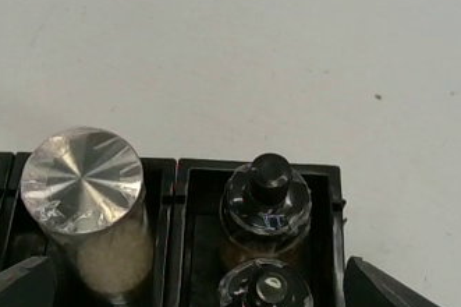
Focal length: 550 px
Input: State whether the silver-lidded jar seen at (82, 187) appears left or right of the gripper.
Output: left
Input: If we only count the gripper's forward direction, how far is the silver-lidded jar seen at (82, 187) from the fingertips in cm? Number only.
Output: 12.1
